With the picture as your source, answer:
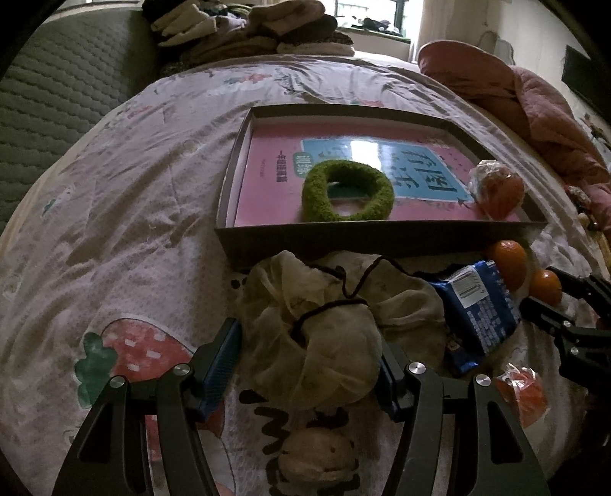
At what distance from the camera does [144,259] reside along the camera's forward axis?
151 millimetres

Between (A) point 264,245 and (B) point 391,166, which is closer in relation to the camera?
(A) point 264,245

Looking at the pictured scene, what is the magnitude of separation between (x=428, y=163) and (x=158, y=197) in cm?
28.7

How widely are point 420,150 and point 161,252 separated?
298 mm

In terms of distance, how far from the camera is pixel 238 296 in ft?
0.45

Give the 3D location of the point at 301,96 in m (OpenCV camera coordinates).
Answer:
(0.000, -0.287, 0.338)

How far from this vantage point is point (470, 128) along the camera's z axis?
0.33 meters

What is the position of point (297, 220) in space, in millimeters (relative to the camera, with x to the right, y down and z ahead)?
(-3, -29, 164)

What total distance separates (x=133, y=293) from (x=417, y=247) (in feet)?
0.64

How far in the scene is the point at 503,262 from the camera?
0.12 meters

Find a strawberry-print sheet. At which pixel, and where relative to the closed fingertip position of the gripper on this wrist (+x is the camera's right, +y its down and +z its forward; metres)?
(114, 228), offset (-0.176, -0.066, 0.038)

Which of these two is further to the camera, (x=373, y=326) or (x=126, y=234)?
(x=126, y=234)

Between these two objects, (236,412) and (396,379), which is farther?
(236,412)

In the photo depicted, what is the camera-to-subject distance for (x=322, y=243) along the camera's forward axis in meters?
0.13

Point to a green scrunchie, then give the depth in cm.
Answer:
[347, 196], 17.8 cm

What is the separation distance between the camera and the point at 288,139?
0.801 feet

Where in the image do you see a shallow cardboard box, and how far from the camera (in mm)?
[366,238], 132 mm

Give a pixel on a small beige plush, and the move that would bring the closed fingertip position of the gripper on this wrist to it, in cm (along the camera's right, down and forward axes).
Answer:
(316, 454), offset (0.6, 4.4, -5.8)

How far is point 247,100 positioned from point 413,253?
0.36 metres

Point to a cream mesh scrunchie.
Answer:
[328, 343]

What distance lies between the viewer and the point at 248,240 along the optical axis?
12.8 cm

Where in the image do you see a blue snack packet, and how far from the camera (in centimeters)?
(479, 309), 10.0 centimeters

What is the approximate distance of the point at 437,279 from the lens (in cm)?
11.7
